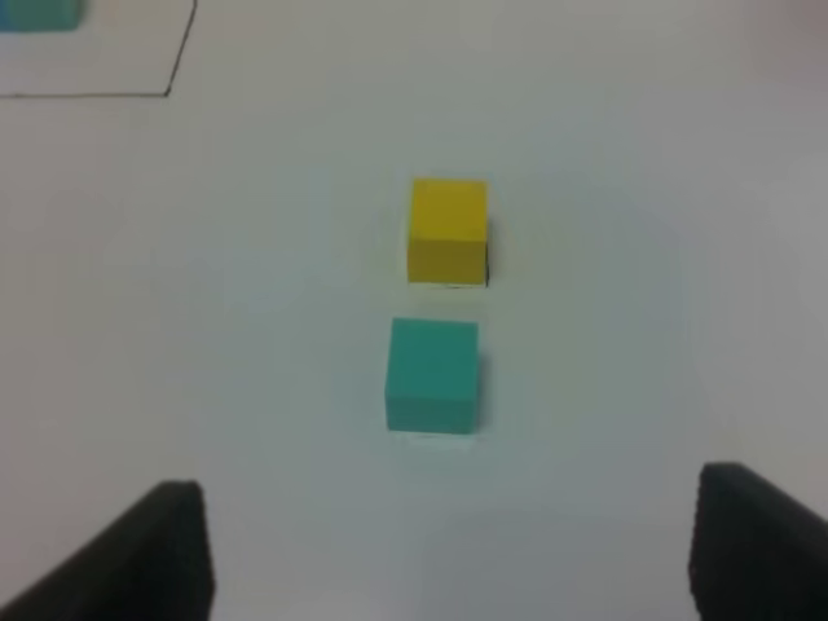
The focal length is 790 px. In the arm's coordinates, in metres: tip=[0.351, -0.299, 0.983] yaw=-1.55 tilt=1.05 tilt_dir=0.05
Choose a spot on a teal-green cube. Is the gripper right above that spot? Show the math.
Teal-green cube: pixel (432, 375)
Going straight down, the gripper lands: below the picture
Gap right in the picture ≈ 0.003 m
Gap up in the picture ≈ 0.141 m
Picture right, in the arm's axes = (cos(yaw), sin(yaw)) = (cos(-1.55), sin(-1.55)) = (0.021, -1.000)
Picture up, in the arm's axes = (-sin(yaw), cos(yaw)) = (1.000, 0.021)
Move = gap right × picture right + gap up × picture up = 0.003 × (0.021, -1.000) + 0.141 × (1.000, 0.021) = (0.141, 0.000) m
New position = tip + move = (0.351, -0.299) + (0.141, 0.000) = (0.492, -0.299) m
Length of the move = √(0.141² + 0.000²) = 0.141 m
Lined up (within 0.02 m)? 0.141 ≥ 0.02, so no
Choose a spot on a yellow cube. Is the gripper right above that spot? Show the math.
Yellow cube: pixel (446, 230)
Going straight down, the gripper lands: below the picture
Gap right in the picture ≈ 0.013 m
Gap up in the picture ≈ 0.225 m
Picture right, in the arm's axes = (cos(yaw), sin(yaw)) = (cos(-1.55), sin(-1.55)) = (0.021, -1.000)
Picture up, in the arm's axes = (-sin(yaw), cos(yaw)) = (1.000, 0.021)
Move = gap right × picture right + gap up × picture up = 0.013 × (0.021, -1.000) + 0.225 × (1.000, 0.021) = (0.225, -0.008) m
New position = tip + move = (0.351, -0.299) + (0.225, -0.008) = (0.576, -0.307) m
Length of the move = √(0.225² + (-0.008)²) = 0.225 m
Lined up (within 0.02 m)? 0.225 ≥ 0.02, so no
